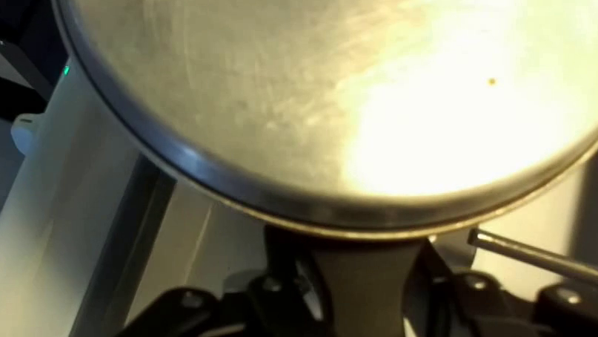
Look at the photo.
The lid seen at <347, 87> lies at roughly 5 in from the camera.
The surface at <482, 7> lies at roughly 5 in from the camera.
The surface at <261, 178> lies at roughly 4 in from the camera.
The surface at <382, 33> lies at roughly 5 in from the camera.
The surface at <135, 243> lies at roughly 9 in from the camera.
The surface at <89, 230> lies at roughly 9 in from the camera.
